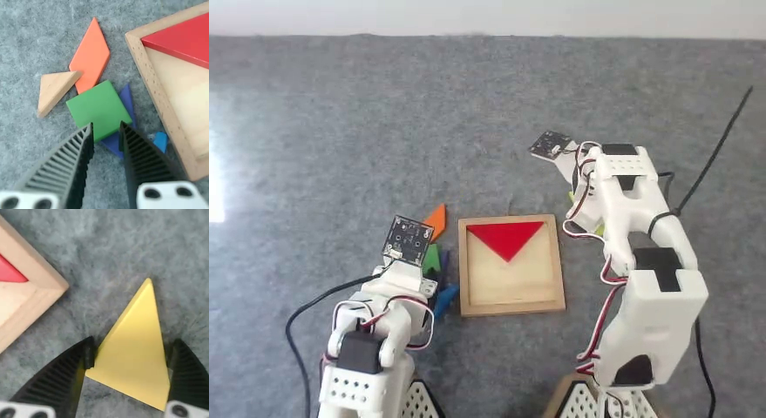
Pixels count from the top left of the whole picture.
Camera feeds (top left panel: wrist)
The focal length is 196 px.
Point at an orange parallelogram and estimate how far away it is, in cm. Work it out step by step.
Position in the image: (91, 57)
Opposite edges: (76, 50), (106, 65)
Apparent size = sqrt((106 - 76)**2 + (65 - 50)**2) = 34 px
Actual size ~ 2.7 cm
Distance = focal length * actual size / apparent size = 196 * 2.7 / 34 = 15.6 cm
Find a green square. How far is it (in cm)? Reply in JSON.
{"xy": [97, 109], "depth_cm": 13.7}
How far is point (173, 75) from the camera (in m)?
0.155
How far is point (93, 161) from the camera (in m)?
0.147
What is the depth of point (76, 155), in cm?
9.9
